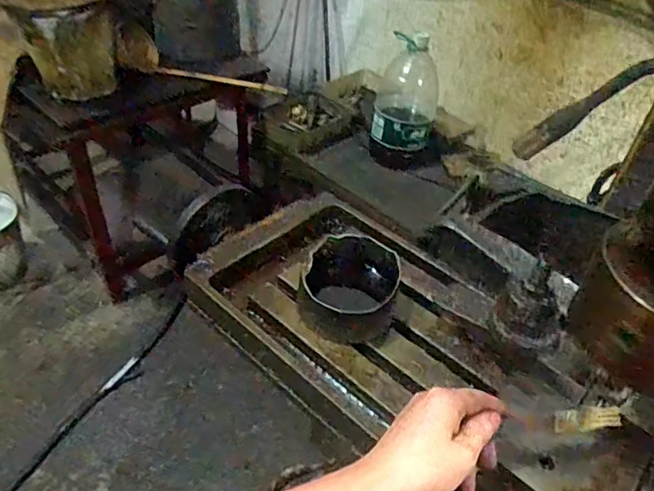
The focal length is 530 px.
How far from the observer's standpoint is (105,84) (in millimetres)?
1352

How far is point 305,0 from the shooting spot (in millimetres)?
2033

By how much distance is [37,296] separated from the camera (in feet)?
5.72

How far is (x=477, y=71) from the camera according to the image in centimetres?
172.9

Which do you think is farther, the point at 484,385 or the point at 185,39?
the point at 185,39

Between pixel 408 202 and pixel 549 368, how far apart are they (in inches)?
41.35

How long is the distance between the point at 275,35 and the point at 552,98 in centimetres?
109.7

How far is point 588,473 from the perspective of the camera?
0.44 meters

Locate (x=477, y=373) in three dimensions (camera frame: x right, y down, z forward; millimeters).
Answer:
(151, 128, 530)

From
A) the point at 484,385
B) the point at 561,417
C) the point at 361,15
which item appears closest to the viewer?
the point at 561,417

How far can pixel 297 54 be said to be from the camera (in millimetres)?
2193

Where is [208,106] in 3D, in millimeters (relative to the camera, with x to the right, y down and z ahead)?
(-570, -666, 2547)

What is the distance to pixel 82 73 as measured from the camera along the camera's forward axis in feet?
4.16

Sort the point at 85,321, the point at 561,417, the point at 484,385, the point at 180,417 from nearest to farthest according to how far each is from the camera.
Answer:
the point at 561,417 < the point at 484,385 < the point at 180,417 < the point at 85,321

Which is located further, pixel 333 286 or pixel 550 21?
pixel 550 21

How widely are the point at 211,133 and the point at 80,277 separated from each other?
1.13 meters

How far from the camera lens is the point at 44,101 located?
1304mm

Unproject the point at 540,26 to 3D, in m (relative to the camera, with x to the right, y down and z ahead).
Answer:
(0.613, -0.630, 1.527)

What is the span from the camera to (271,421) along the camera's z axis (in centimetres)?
141.4

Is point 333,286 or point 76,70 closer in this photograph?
point 333,286

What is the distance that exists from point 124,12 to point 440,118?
0.89 m

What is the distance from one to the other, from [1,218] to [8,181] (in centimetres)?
19.4

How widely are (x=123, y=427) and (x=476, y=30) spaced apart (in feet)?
5.09
